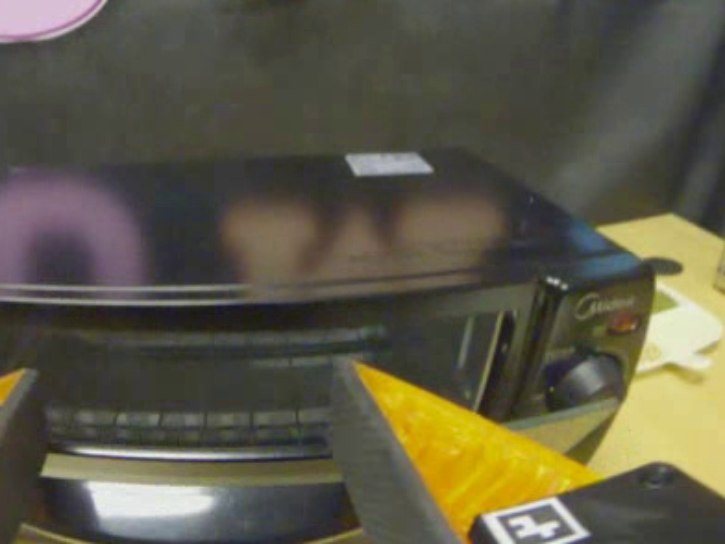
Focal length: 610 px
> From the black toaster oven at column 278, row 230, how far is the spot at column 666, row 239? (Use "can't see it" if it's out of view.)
648 mm
